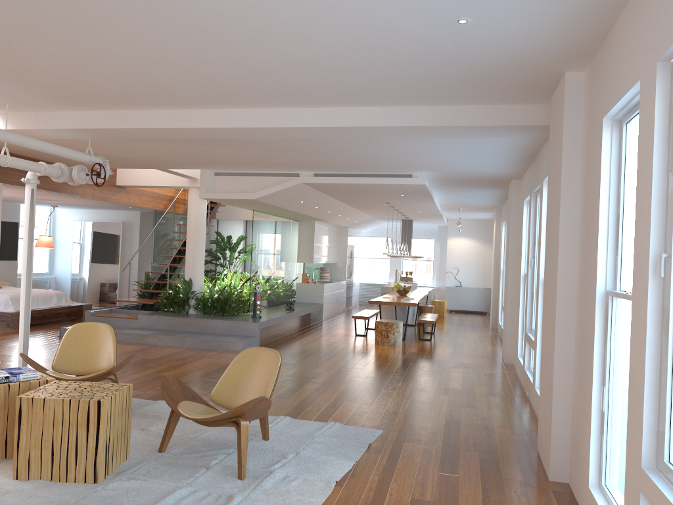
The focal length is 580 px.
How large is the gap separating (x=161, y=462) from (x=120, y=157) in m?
5.19

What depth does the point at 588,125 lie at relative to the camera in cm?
378

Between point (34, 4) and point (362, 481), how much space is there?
11.4 ft

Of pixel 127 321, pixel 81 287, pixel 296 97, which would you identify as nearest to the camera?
pixel 296 97

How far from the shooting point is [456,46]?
142 inches

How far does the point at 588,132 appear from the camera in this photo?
377 centimetres

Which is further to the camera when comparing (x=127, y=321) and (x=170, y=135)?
(x=127, y=321)

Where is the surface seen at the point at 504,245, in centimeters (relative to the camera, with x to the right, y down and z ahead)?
(339, -14, 1176)

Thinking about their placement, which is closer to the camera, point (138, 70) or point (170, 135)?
point (138, 70)

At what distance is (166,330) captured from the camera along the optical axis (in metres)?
9.47

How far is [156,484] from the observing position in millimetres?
3595

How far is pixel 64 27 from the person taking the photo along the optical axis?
140 inches

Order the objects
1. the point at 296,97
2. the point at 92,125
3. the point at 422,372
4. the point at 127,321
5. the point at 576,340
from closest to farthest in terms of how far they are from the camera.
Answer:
the point at 576,340 → the point at 296,97 → the point at 92,125 → the point at 422,372 → the point at 127,321

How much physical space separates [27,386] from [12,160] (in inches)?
104

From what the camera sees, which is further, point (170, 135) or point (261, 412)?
point (170, 135)

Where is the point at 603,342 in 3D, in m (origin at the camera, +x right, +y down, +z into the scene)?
(1.53, 0.52, 3.35)

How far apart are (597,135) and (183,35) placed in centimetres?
260

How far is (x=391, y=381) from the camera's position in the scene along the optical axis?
6.97 meters

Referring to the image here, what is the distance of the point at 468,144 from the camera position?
6167mm

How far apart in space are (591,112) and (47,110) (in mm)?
4993

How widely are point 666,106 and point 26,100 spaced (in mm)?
5258

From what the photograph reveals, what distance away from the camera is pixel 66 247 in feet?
47.1

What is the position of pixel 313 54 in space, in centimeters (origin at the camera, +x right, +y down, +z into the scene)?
(-15, -131, 385)
